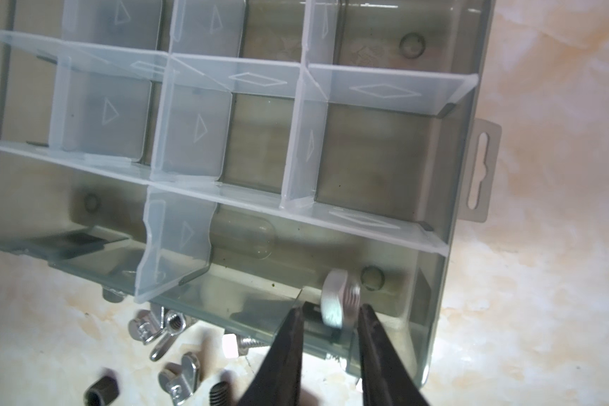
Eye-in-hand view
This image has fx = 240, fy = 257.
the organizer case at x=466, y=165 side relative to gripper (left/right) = right
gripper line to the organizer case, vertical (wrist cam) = up: 1.9 in
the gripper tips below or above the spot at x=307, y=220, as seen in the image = below
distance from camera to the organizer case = 4.2 in
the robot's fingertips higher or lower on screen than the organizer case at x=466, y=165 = lower
